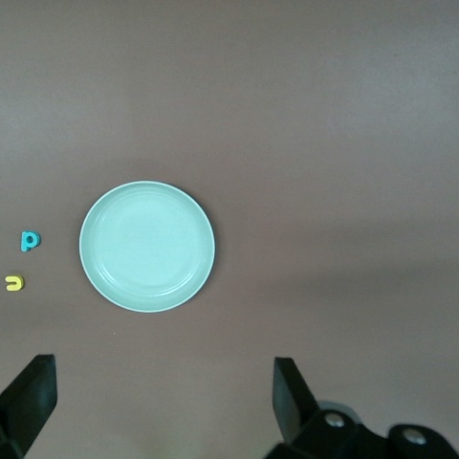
Question: How far are you from the green plate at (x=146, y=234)? Measure from the fingertips.
Answer: The fingertips are 40.4 cm from the green plate.

